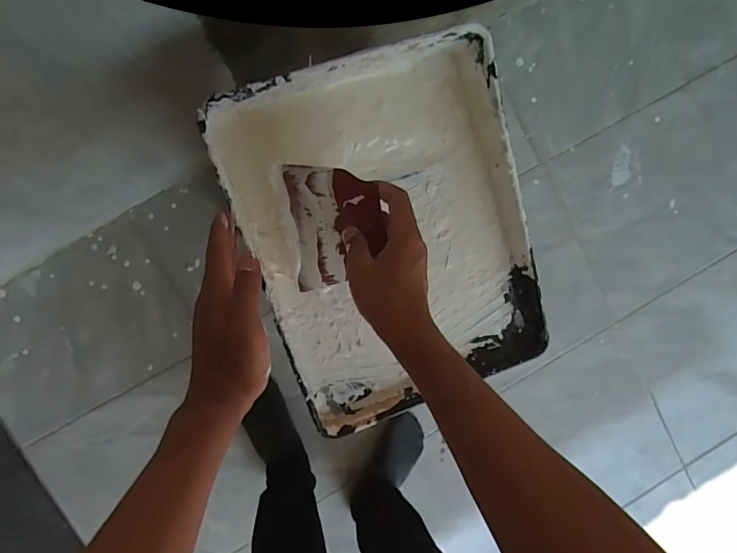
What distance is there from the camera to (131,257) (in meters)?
0.88

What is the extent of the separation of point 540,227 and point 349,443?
62.1 cm

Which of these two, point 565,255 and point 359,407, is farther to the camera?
point 565,255

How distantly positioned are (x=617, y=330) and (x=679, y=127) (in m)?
0.46

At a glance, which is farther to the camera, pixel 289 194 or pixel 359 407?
pixel 359 407

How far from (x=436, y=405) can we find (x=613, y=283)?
32.95 inches

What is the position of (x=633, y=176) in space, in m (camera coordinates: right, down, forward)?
(0.580, -0.219, 1.001)

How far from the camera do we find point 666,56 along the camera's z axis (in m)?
0.99

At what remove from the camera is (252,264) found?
33.3 centimetres

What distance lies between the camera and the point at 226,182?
0.40 m

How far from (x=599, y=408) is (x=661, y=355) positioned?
189mm

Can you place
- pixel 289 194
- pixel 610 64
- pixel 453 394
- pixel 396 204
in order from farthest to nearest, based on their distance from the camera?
pixel 610 64
pixel 289 194
pixel 396 204
pixel 453 394

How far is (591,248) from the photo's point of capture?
3.305 ft

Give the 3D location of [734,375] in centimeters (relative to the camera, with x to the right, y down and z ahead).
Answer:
(85.4, 23.2, 106.7)

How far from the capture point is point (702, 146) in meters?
1.00

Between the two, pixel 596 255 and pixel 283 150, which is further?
pixel 596 255

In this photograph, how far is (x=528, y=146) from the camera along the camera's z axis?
3.142 feet

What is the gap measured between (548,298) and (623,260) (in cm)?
18.4

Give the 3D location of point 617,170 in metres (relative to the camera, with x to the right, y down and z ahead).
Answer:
(0.543, -0.232, 0.996)

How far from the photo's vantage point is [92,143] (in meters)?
0.57

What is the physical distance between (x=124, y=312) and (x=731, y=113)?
4.426 feet

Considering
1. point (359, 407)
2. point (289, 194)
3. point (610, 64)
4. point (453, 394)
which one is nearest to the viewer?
point (453, 394)

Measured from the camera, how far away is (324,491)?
96.3cm
